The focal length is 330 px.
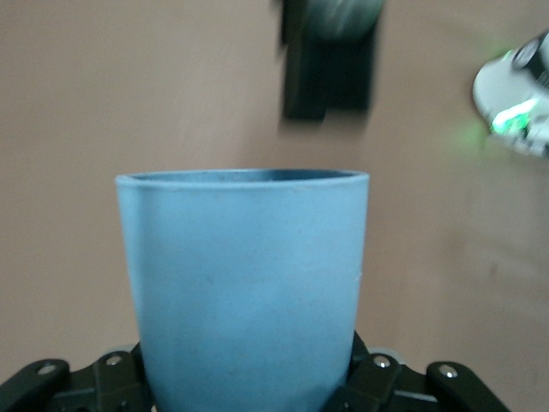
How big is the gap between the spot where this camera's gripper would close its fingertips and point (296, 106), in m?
0.120

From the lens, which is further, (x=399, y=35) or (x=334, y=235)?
(x=399, y=35)

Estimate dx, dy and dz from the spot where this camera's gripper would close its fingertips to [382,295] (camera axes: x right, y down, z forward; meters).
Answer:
(0.199, 0.092, 0.431)

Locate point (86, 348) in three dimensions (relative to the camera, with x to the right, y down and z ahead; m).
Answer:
(-0.286, 0.207, 0.493)

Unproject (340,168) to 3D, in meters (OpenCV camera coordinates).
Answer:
(0.118, -0.076, 0.617)

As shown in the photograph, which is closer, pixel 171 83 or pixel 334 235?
pixel 334 235

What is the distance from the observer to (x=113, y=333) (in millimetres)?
503

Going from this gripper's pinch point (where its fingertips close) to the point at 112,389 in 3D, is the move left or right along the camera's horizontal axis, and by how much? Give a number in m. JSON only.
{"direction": "left", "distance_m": 0.036}

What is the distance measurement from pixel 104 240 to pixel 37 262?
98mm

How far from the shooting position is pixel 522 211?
2.245ft

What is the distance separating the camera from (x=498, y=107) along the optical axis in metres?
0.669

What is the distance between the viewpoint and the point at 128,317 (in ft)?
1.680

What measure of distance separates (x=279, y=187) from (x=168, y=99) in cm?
55.3

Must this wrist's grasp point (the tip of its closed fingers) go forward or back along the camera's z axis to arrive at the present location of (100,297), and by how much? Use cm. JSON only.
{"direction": "forward", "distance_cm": 34.3}

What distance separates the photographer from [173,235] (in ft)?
0.299

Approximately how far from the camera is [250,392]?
0.103 metres

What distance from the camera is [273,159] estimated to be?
0.595 metres

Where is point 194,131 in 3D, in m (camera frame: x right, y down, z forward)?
(-0.143, -0.135, 0.575)

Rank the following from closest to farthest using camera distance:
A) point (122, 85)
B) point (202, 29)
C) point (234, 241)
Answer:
1. point (234, 241)
2. point (122, 85)
3. point (202, 29)

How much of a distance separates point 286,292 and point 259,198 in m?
0.029

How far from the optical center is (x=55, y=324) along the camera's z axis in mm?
490

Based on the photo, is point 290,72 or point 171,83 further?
point 171,83

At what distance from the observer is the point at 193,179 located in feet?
0.495

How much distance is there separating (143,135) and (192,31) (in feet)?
0.710

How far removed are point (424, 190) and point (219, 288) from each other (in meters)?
0.632

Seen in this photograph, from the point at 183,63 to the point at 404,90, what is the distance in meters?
0.434

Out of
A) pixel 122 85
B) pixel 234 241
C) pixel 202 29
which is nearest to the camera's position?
pixel 234 241
